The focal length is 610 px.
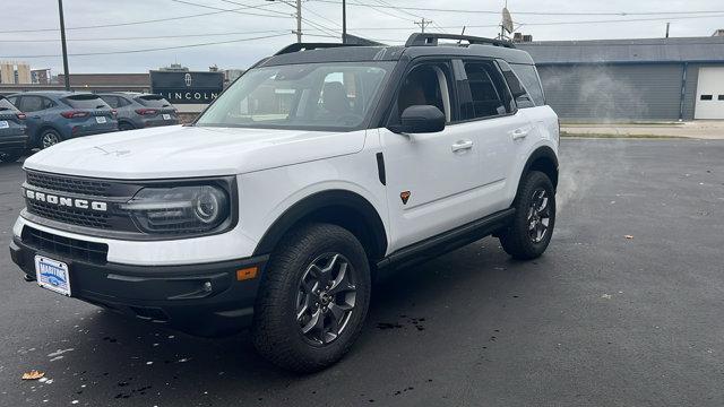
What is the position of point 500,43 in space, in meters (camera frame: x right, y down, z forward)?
(1.39, -1.60, 6.12)

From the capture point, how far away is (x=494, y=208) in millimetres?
5152

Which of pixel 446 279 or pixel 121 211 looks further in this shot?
pixel 446 279

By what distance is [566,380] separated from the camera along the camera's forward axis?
3461mm

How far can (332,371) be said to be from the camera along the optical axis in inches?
143

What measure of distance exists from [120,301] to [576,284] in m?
3.72

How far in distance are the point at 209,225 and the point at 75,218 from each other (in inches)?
32.5

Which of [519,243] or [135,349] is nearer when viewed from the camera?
[135,349]

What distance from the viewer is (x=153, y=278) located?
9.54 feet

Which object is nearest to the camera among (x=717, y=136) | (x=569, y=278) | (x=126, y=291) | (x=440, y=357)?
(x=126, y=291)

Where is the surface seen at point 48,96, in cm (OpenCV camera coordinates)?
(-799, -272, 1557)

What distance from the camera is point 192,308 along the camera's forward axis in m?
2.98

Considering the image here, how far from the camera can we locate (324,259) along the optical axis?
356 centimetres

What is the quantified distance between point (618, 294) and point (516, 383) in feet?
6.33

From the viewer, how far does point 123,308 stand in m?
3.07

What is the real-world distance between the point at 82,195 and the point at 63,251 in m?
0.35

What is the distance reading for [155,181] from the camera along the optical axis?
9.79 ft

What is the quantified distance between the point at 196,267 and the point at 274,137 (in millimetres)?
1019

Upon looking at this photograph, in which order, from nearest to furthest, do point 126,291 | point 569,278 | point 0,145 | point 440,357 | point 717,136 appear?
point 126,291
point 440,357
point 569,278
point 0,145
point 717,136

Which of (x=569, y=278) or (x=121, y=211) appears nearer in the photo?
(x=121, y=211)

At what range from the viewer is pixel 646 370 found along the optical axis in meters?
3.57

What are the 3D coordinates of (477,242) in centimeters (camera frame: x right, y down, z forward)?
(127, 43, 671)

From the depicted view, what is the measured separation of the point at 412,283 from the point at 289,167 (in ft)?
7.76
